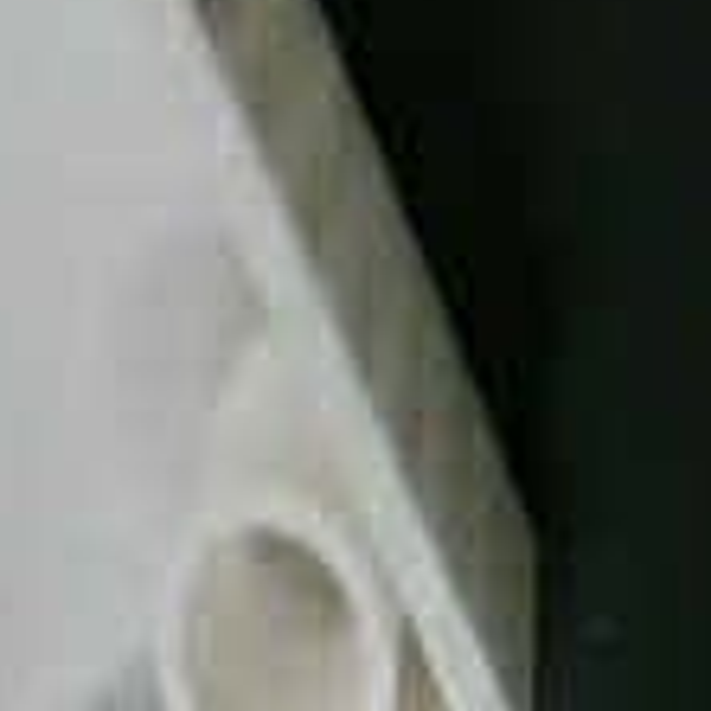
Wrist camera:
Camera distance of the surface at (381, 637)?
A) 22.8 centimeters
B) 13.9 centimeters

B) 13.9 centimeters

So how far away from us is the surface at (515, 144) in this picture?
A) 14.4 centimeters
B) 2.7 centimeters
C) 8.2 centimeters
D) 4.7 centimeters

A) 14.4 centimeters

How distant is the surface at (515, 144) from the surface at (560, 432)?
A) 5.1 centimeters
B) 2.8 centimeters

B) 2.8 centimeters

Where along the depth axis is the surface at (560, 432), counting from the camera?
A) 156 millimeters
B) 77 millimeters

A) 156 millimeters

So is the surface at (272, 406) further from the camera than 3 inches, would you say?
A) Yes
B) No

A) Yes

